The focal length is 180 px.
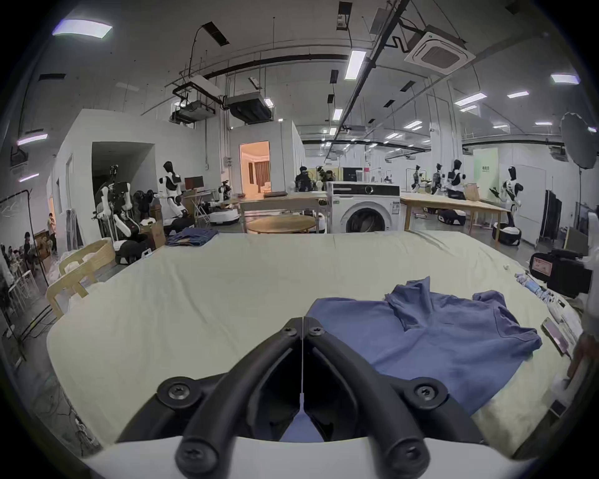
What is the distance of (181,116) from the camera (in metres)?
3.777

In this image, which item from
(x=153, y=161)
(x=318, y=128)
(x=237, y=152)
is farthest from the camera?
(x=318, y=128)

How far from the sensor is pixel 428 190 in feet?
16.971

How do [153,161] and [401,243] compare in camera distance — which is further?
[153,161]

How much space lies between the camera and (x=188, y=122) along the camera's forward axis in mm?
4355

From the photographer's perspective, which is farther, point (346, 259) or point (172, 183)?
point (172, 183)

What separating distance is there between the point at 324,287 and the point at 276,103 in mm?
9341

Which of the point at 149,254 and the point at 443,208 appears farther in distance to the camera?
the point at 443,208

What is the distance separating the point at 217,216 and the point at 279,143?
3662 millimetres

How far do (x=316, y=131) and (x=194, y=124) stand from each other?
5.450 metres

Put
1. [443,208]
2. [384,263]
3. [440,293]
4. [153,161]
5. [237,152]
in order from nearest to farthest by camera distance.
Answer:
[440,293] < [384,263] < [443,208] < [153,161] < [237,152]

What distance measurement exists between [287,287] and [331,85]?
852.9 cm

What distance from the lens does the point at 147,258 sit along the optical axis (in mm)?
675

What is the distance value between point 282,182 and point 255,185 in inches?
48.53

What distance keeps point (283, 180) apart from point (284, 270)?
5.905 m

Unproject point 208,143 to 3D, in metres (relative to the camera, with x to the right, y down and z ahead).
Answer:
(-3.105, -3.268, 4.961)

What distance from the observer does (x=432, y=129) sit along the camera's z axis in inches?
176.85

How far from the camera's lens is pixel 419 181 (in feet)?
17.421

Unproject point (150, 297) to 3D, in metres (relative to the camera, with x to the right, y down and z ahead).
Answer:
(-0.461, 0.179, 0.406)

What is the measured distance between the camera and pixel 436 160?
4.703 meters

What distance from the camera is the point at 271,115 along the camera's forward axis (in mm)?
5312

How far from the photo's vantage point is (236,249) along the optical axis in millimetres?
794

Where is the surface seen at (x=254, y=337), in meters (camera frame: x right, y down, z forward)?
(-0.092, 0.201, 0.324)
